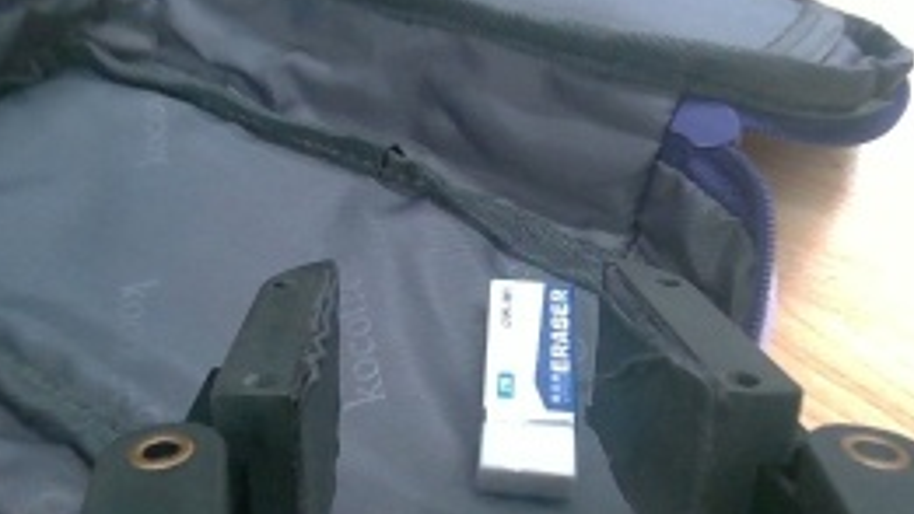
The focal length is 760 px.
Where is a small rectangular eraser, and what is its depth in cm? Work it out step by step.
Position in the image: (527, 445)
Opposite edges: (485, 386), (576, 390)
Apparent size = sqrt((576 - 485)**2 + (390 - 386)**2) = 91 px
True size ~ 1.7 cm
Depth = focal length * true size / apparent size = 760 * 1.7 / 91 = 14.2 cm
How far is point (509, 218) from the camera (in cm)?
18.2
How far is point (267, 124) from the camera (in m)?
0.202
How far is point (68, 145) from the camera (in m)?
0.204
